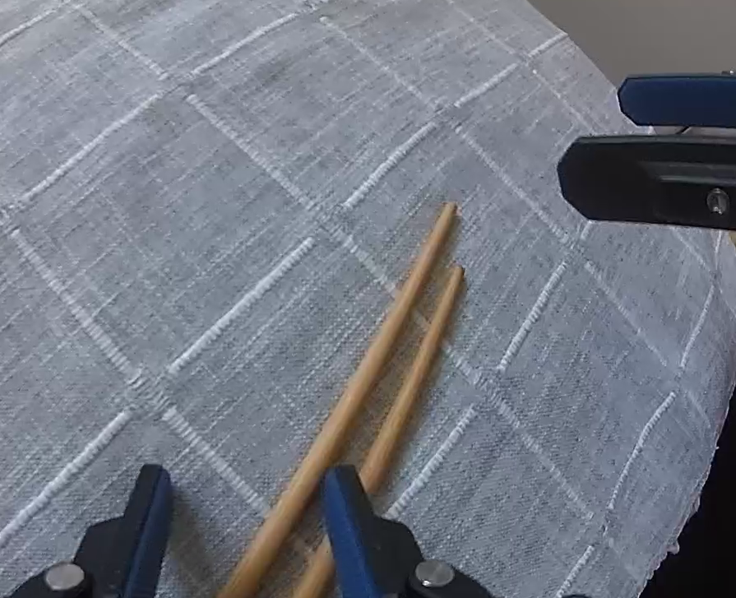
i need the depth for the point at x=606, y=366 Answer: Approx. 17.2 cm
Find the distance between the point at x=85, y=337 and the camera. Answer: Approx. 11.6 cm
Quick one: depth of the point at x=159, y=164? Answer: Approx. 13.8 cm
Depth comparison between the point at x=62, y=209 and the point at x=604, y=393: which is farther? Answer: The point at x=604, y=393
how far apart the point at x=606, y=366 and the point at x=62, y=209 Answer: Approx. 18.9 cm
